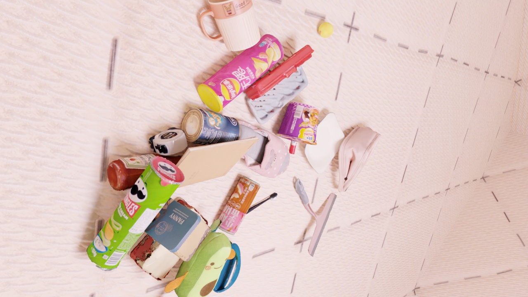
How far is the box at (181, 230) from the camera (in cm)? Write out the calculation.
Edges: (157, 215), (199, 245)
Real size parallel to the image plane ~ 10.4 cm
Size in pixels = sqrt((199 - 157)**2 + (245 - 215)**2) = 52 px
Focal length ~ 380 px
Depth = focal length * real size / size in pixels = 380 * 10.4 / 52 = 76.0 cm
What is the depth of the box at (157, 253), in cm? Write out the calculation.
Edges: (194, 207), (143, 270)
Real size parallel to the image plane ~ 18.0 cm
Size in pixels = sqrt((194 - 143)**2 + (270 - 207)**2) = 81 px
Depth = focal length * real size / size in pixels = 380 * 18.0 / 81 = 84.4 cm
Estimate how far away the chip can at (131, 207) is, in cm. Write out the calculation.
Edges: (173, 163), (95, 265)
Real size parallel to the image plane ~ 24.2 cm
Size in pixels = sqrt((173 - 95)**2 + (265 - 163)**2) = 128 px
Depth = focal length * real size / size in pixels = 380 * 24.2 / 128 = 71.8 cm
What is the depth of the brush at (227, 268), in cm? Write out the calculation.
Edges: (236, 244), (217, 292)
Real size parallel to the image plane ~ 13.9 cm
Size in pixels = sqrt((236 - 217)**2 + (292 - 244)**2) = 52 px
Depth = focal length * real size / size in pixels = 380 * 13.9 / 52 = 101.6 cm
